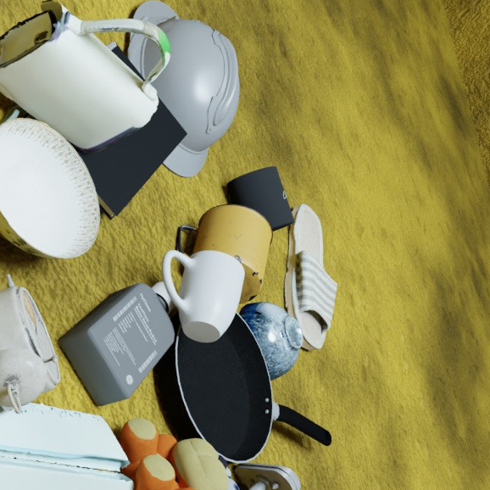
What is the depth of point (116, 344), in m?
0.827
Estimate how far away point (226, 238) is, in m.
0.968
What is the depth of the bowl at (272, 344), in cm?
110.0
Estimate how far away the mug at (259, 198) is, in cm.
117.4
